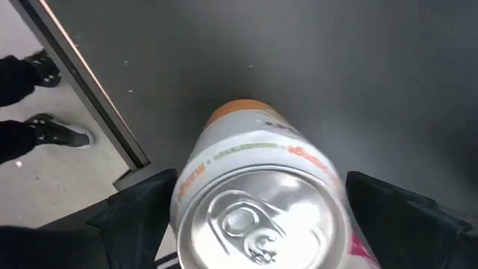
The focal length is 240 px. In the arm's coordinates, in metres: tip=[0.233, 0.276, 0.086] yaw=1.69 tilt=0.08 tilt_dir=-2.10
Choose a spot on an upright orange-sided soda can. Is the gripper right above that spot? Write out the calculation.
Upright orange-sided soda can: pixel (258, 194)
Spot straight below the gripper: (263, 178)
Gap right in the picture ≈ -0.003 m
Gap up in the picture ≈ 0.002 m
Picture right, in the arm's axes = (cos(yaw), sin(yaw)) = (cos(1.69), sin(1.69)) = (-0.119, 0.993)
Picture up, in the arm's axes = (-sin(yaw), cos(yaw)) = (-0.993, -0.119)
Move = gap right · picture right + gap up · picture up = -0.003 · (-0.119, 0.993) + 0.002 · (-0.993, -0.119) = (-0.002, -0.003) m
Target = tip + move = (0.233, 0.276) + (-0.002, -0.003) = (0.231, 0.273) m
Distance to move = √((-0.002)² + (-0.003)²) = 0.004 m
Lined up (within 0.02 m)? 0.004 < 0.02, so yes
